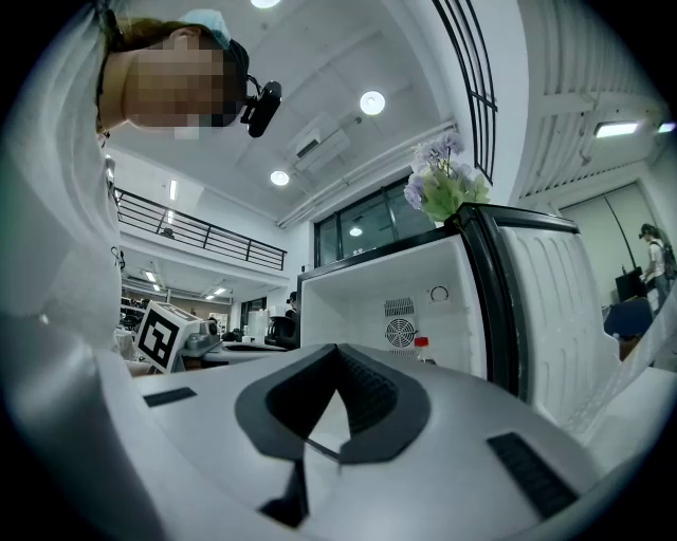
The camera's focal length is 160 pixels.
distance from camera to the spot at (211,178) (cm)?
385.3 centimetres.
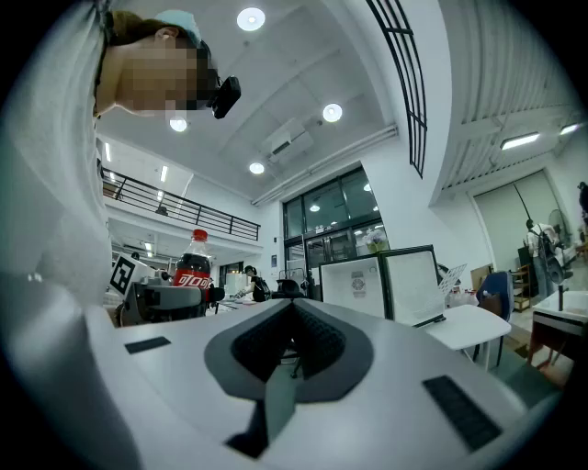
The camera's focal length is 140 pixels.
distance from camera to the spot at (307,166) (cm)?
485.5 centimetres.
